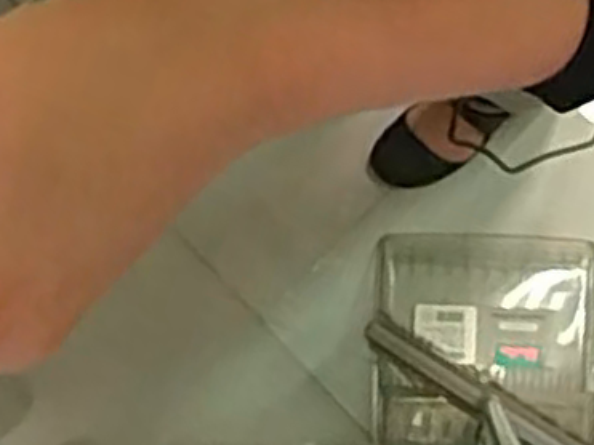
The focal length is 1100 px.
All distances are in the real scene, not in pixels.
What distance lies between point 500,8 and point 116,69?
0.088 m

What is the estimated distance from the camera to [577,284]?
1.261m

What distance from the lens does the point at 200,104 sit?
0.228 meters

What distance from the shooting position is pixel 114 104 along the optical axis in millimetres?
218

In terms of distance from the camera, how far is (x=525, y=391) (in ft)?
4.050

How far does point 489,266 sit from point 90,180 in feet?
3.579

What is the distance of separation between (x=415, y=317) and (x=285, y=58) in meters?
1.053

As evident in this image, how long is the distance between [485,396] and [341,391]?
0.282 meters

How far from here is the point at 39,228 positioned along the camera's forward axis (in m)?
0.217

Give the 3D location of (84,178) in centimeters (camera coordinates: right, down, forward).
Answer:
(-4.0, -0.9, 21.7)

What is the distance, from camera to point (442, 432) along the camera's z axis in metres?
1.231

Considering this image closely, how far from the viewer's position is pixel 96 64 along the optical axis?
21.8 centimetres

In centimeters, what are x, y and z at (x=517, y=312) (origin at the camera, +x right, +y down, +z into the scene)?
(25.4, 10.4, 126.1)

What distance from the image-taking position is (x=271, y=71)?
0.765 ft

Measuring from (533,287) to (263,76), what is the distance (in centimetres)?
108.5

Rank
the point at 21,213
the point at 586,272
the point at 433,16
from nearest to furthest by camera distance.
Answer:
the point at 21,213, the point at 433,16, the point at 586,272

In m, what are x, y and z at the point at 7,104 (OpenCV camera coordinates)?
(-0.054, -0.023, 0.215)

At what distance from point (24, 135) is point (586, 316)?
1.117 m

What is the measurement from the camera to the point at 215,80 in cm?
22.8

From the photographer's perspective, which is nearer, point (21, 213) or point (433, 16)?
point (21, 213)

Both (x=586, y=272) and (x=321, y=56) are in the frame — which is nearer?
(x=321, y=56)

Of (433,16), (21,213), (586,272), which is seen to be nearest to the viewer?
(21,213)
